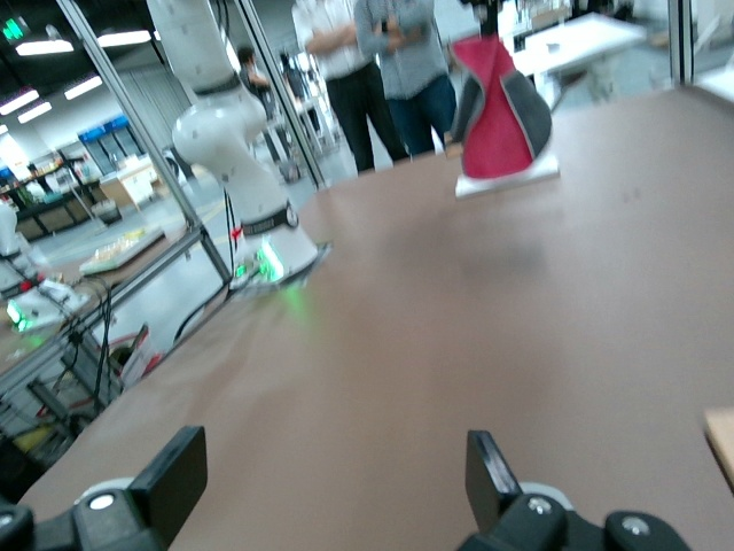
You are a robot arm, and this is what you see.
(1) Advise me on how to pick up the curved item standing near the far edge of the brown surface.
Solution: Grip it gently around its narrower upper part and lift it straight up, keeping it steady so that it doesn't tip over.
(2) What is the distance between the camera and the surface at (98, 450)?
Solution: 686 millimetres
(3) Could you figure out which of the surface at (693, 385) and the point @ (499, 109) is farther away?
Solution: the point @ (499, 109)
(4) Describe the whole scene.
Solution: A wide brown tabletop fills most of the view, with the dark fingers of a gripper at the bottom and a red and grey curved object on a white base near the far edge. A white robot arm with a glowing green light is mounted at the left side of the table, beside a metal frame. Behind it, people are standing in a large, bright room with more tables and equipment.
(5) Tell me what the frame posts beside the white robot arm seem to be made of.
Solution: Metal, probably aluminium
